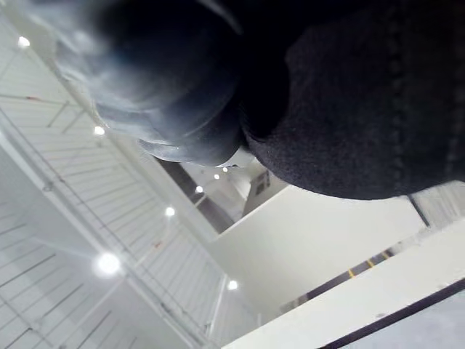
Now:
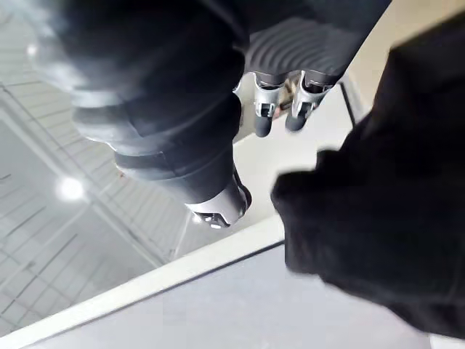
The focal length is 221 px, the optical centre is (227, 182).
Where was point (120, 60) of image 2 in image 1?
on the gripper
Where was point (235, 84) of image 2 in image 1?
moved
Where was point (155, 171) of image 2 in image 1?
moved
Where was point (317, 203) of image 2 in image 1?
moved
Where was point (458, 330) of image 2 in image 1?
out of view
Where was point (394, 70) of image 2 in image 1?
on the gripper
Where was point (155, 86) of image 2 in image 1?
on the gripper
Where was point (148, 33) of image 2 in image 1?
on the gripper
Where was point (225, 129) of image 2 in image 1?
on the gripper
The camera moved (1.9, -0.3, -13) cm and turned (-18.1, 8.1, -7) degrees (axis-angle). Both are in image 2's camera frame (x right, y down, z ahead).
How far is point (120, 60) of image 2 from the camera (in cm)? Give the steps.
Same point in image 1: it moves with the camera, so can't triangulate
Depth: about 4.1 cm
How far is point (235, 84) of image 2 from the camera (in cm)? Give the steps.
Same point in image 1: it moved, so can't triangulate
Depth: about 5.8 cm
